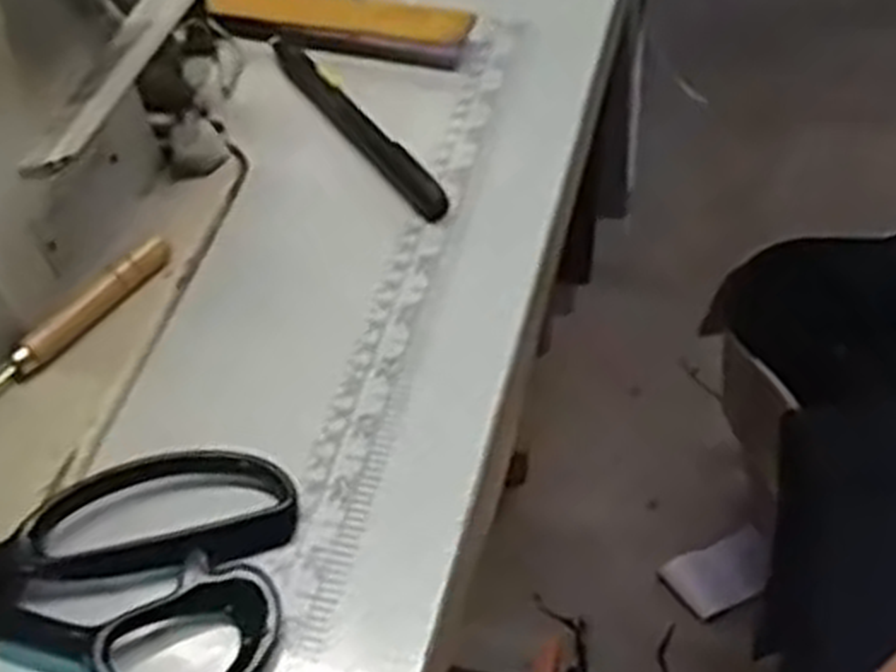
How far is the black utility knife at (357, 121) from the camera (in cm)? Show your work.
Opposite edges: (273, 38), (445, 217)
Actual size across the view ≈ 10.3 cm
Apparent size = sqrt((445 - 273)^2 + (217 - 38)^2) = 248 px
Focal length ≈ 1130 px
Depth = focal length * actual size / apparent size = 1130 * 10.3 / 248 = 46.9 cm
